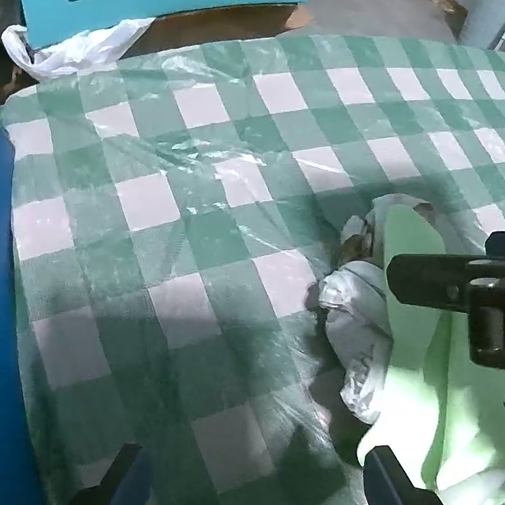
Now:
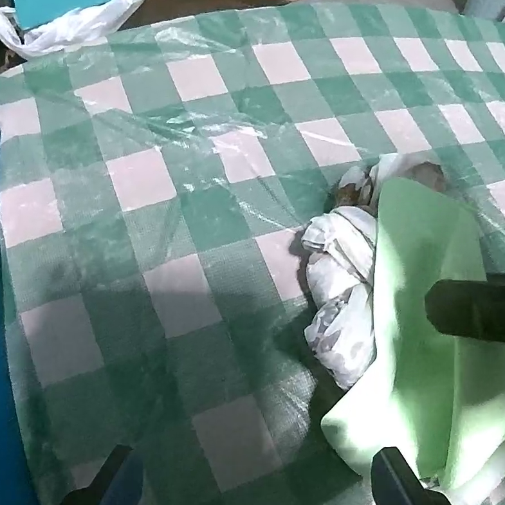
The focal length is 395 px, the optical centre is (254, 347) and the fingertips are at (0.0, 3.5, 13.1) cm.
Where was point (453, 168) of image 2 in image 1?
[440, 194]
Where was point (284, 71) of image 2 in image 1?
[282, 101]
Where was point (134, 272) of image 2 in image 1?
[140, 287]
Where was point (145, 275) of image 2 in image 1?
[151, 290]
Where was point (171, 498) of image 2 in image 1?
[171, 498]
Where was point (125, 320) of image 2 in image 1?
[131, 330]
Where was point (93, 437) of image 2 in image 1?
[100, 437]
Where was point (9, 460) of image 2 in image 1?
[20, 460]
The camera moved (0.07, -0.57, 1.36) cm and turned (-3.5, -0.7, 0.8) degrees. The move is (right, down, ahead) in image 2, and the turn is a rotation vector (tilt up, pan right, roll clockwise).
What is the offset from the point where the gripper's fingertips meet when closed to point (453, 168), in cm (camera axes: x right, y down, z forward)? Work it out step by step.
Same point in image 1: (440, 194)
Lens distortion: too large to triangulate
Estimated depth ≈ 21.8 cm
Right of the camera ≈ 13.2 cm
Down from the camera ≈ -11.8 cm
From the fingertips = (right, down, depth) − fingertips = (13.2, -11.8, 21.8) − (0.0, 3.5, 13.1) = (13.2, -15.3, 8.7) cm
If I closed now, would that point be between the fingertips? no
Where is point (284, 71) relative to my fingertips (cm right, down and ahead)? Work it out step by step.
Same point in image 1: (282, 101)
Lens distortion: too large to triangulate
Estimated depth ≈ 20.8 cm
Right of the camera ≈ 1.9 cm
Down from the camera ≈ -17.8 cm
From the fingertips = (right, down, depth) − fingertips = (1.9, -17.8, 20.8) − (0.0, 3.5, 13.1) = (1.9, -21.3, 7.7) cm
If I closed now, would that point be between the fingertips? no
